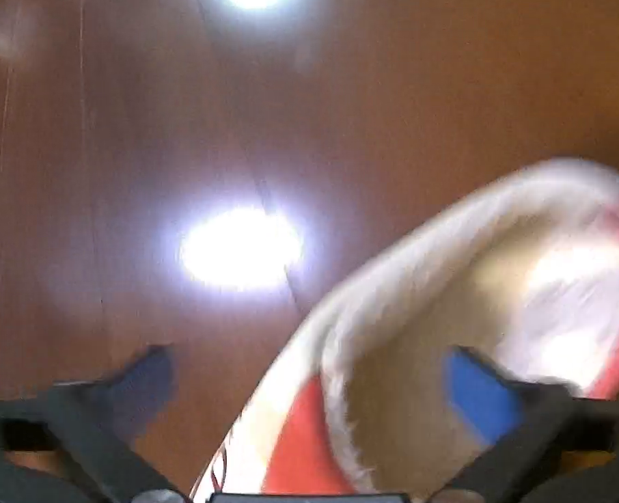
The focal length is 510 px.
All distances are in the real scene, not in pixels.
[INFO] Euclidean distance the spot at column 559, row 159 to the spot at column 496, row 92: 5.3 cm
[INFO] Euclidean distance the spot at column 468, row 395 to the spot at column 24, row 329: 42.8 cm
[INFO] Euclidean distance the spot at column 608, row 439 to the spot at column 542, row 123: 19.9 cm
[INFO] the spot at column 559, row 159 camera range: 23.1 cm
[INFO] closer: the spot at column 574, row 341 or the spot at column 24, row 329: the spot at column 574, row 341
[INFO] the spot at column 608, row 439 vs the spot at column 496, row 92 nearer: the spot at column 608, row 439
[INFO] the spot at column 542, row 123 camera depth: 24.1 cm
